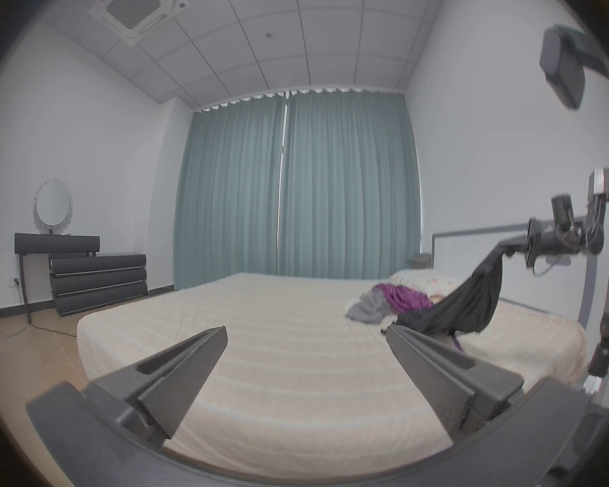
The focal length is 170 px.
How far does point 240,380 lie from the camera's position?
12.67 inches

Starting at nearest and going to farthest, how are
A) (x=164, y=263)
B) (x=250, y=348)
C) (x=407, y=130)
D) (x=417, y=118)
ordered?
(x=250, y=348) → (x=417, y=118) → (x=407, y=130) → (x=164, y=263)

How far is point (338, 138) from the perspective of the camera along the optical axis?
194.7 cm

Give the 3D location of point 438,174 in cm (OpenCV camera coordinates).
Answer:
(133.8, -69.5, 140.9)

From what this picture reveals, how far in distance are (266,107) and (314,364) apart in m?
2.862

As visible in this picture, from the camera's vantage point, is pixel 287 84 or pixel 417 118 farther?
pixel 287 84

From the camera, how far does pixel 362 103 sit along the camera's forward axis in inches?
74.89

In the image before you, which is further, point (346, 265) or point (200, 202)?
point (200, 202)

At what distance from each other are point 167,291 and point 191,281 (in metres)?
0.420

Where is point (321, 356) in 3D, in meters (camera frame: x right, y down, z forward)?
(0.046, 0.321, 0.440)

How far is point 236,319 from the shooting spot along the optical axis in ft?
2.113

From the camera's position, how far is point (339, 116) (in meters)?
1.944

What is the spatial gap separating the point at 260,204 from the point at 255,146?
80.7 centimetres

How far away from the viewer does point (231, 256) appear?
2109 millimetres

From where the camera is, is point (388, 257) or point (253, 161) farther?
point (253, 161)

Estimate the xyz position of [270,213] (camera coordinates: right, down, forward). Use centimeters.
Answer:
(-41.2, -36.4, 204.7)

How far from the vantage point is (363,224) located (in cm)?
191.1

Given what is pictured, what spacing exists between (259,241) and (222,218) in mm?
604

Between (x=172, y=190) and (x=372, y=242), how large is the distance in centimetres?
282.1

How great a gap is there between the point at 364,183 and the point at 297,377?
1997mm

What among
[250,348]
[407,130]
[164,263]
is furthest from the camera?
[164,263]

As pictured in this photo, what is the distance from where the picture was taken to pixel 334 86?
190.7 cm

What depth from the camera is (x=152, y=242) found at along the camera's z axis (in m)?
1.873
